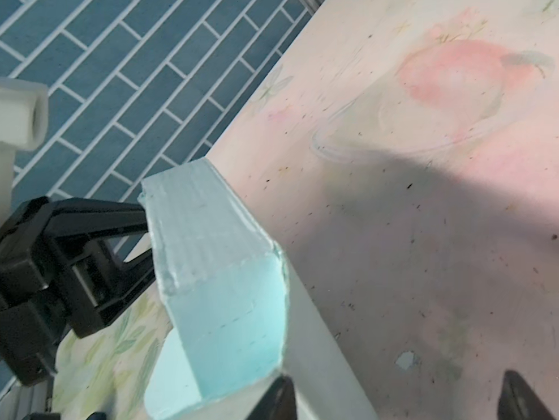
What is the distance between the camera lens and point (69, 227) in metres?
0.258

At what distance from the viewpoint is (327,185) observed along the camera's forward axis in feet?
1.254

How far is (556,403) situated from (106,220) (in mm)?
257

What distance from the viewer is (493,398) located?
17.1 centimetres

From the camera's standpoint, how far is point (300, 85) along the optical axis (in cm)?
59.0

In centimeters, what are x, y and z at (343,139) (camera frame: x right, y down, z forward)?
(7.0, -7.0, 40.5)

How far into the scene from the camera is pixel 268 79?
0.718 meters

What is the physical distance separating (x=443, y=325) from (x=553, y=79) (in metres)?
0.180

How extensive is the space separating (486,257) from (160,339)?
37.1 centimetres

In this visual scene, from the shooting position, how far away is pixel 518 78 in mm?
253

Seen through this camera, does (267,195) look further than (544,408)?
Yes

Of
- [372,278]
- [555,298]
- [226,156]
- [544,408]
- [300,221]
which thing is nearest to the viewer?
[544,408]

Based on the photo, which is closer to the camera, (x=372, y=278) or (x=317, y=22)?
(x=372, y=278)

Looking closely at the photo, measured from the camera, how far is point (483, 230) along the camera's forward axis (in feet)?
0.712

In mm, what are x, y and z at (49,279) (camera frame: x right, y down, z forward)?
(-112, 31, 244)

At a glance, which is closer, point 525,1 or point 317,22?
point 525,1

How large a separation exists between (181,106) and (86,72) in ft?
0.460

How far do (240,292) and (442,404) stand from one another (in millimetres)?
127

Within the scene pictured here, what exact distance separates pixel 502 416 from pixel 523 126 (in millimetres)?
210

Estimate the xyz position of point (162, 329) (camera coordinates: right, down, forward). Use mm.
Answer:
(-117, 118, 483)

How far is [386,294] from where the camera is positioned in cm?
25.4

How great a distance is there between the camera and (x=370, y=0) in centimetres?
56.6

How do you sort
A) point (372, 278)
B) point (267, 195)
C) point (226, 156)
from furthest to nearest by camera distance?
point (226, 156), point (267, 195), point (372, 278)
